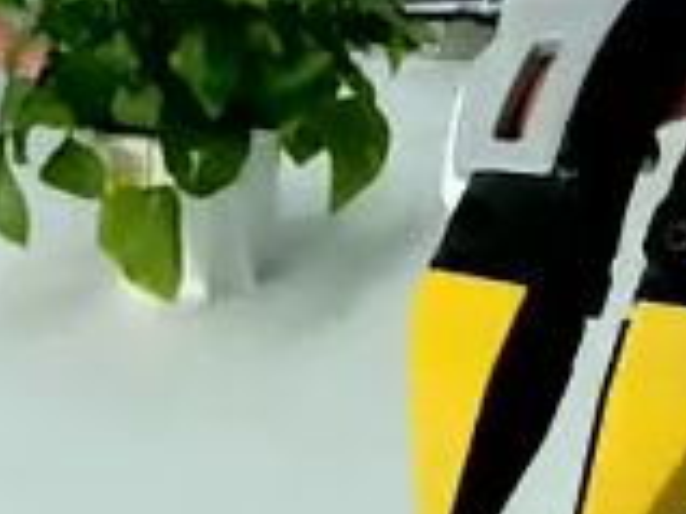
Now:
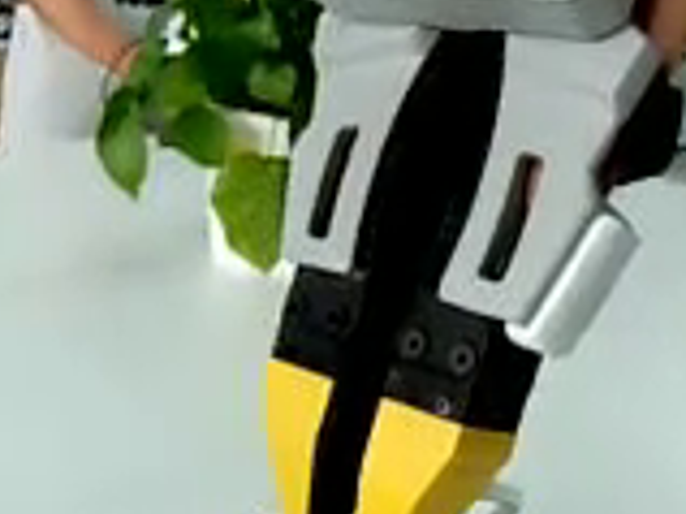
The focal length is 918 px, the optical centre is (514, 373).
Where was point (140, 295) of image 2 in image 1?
[60, 344]
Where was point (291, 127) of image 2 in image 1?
[169, 147]
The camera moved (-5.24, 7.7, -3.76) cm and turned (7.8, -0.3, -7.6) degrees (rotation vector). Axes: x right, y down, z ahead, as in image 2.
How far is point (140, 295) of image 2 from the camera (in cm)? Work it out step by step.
Match in image 1: (60, 344)
Lens distortion: too large to triangulate
Estimated depth ≈ 63.6 cm
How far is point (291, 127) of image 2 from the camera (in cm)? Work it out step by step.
Match in image 1: (169, 147)
Lens distortion: too large to triangulate
Estimated depth ≈ 64.3 cm
